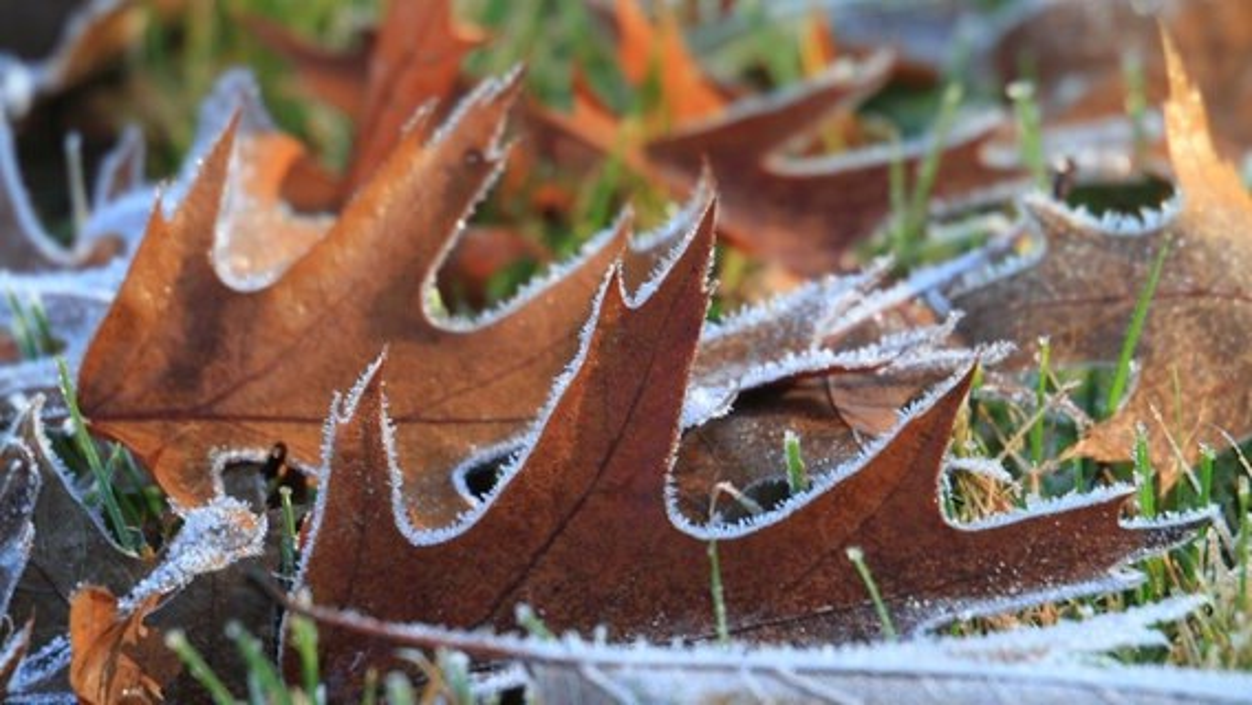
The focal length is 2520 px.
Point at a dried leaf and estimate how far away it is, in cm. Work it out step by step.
Position in the image: (331, 324)
Endpoints: (80, 395), (622, 241)
Apparent size = sqrt((622 - 80)**2 + (395 - 241)**2) = 563 px
Actual size ~ 7.7 cm
Depth = focal length * actual size / apparent size = 2520 * 7.7 / 563 = 34.5 cm
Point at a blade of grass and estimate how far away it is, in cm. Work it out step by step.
Position in the image: (95, 463)
Endpoints: (58, 358), (135, 554)
Apparent size = sqrt((135 - 58)**2 + (554 - 358)**2) = 211 px
Actual size ~ 2.8 cm
Depth = focal length * actual size / apparent size = 2520 * 2.8 / 211 = 33.4 cm
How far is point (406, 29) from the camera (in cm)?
43.9
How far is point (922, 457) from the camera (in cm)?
29.8
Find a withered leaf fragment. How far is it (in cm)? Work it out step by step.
Position in the image: (657, 556)
Endpoints: (320, 503), (1193, 523)
Apparent size = sqrt((1193 - 320)**2 + (523 - 503)**2) = 873 px
Actual size ~ 10.4 cm
Depth = focal length * actual size / apparent size = 2520 * 10.4 / 873 = 30.0 cm
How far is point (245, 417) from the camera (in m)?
0.342
